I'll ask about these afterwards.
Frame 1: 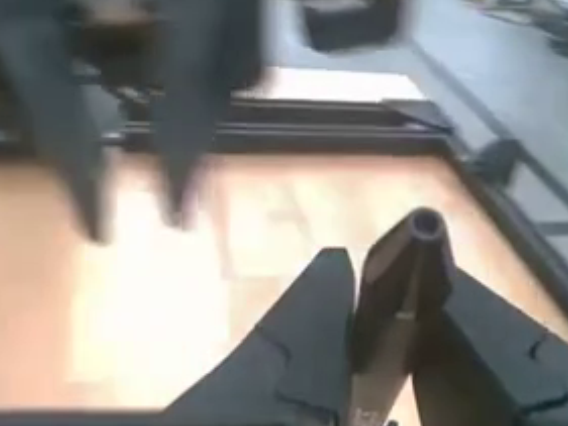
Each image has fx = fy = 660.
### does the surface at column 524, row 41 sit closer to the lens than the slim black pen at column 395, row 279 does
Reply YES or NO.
NO

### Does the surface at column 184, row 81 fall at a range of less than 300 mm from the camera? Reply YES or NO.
YES

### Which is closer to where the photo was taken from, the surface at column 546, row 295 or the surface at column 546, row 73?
surface at column 546, row 295

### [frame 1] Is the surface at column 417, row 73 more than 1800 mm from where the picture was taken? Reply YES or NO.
YES

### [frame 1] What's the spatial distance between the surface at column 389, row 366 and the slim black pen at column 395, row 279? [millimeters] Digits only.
16

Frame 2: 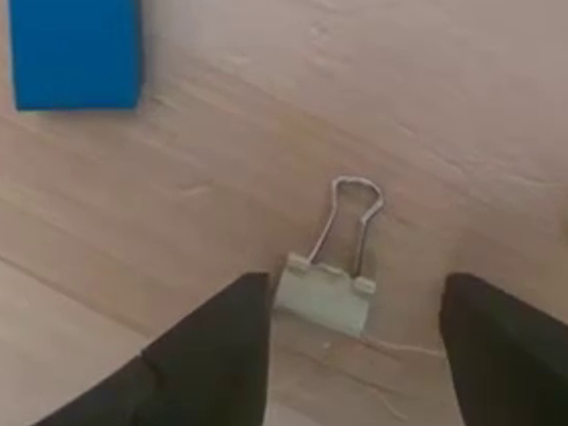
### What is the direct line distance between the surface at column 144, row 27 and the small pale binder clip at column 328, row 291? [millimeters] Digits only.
53

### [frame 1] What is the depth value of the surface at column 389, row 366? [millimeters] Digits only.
94

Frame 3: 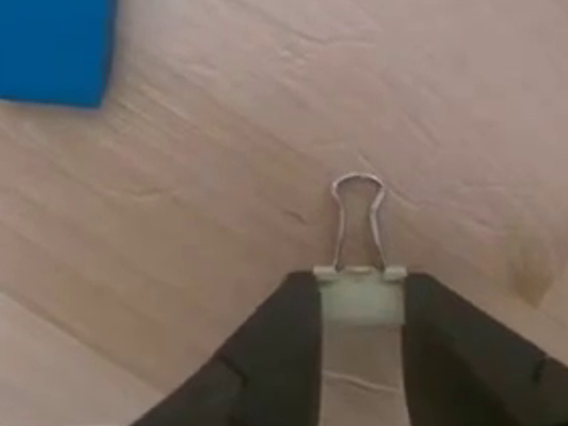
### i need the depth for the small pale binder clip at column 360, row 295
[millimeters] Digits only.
106

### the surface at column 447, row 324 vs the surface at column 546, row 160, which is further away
surface at column 546, row 160

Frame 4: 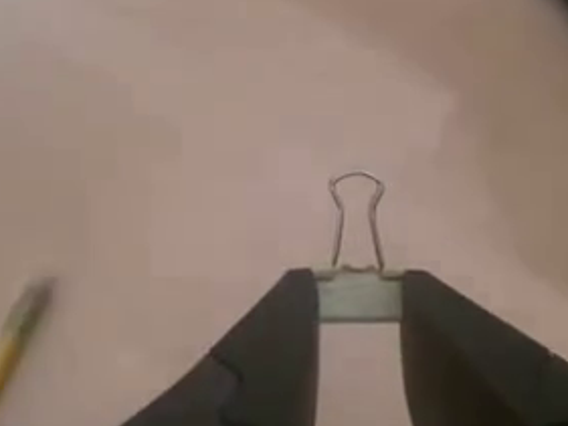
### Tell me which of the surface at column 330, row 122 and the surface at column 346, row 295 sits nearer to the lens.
surface at column 346, row 295

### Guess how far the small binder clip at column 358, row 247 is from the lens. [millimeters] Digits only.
230

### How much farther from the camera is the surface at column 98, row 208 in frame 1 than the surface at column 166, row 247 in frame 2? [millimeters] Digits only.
32

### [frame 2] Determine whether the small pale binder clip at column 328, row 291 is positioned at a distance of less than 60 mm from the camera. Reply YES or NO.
NO

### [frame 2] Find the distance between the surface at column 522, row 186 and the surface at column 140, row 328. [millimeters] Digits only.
69

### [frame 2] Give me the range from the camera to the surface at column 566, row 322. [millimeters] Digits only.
76

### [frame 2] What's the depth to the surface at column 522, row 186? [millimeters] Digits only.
106

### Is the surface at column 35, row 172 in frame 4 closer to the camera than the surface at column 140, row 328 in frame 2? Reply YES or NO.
NO

